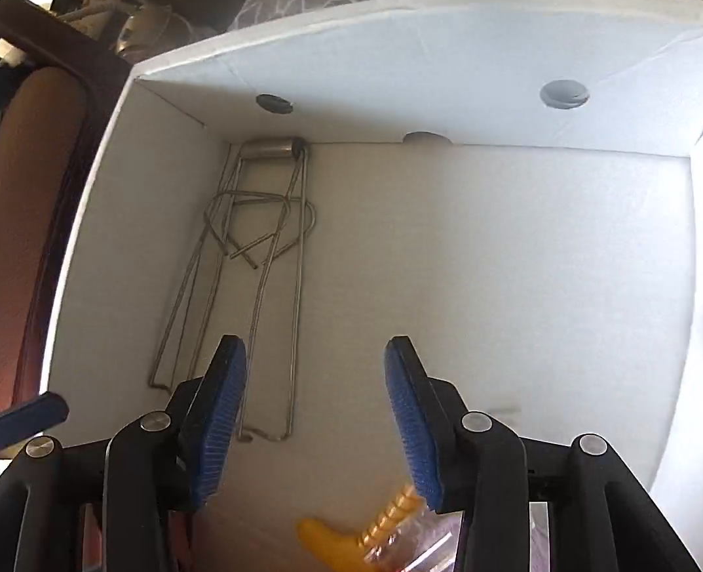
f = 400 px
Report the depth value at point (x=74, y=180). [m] I'd say 0.603 meters.
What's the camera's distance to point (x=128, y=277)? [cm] Close to 22.3 centimeters.
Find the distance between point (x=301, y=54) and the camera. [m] Its depth is about 0.153 meters.
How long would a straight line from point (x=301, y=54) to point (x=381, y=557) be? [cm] Approximately 25.0 centimeters.
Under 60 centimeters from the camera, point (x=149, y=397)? yes
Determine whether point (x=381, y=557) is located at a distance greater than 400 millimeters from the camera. no
